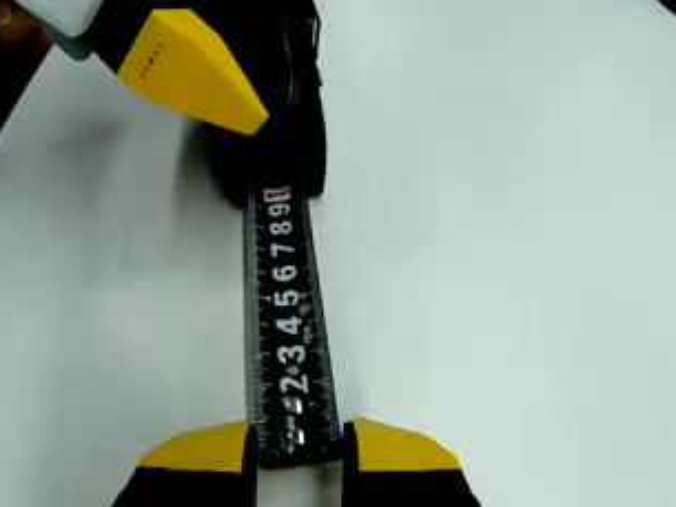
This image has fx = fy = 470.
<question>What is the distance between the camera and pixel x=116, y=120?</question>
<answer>Around 0.233 m.</answer>
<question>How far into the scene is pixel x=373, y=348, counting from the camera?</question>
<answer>Around 0.150 m.</answer>
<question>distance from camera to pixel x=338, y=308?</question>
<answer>Around 0.159 m.</answer>
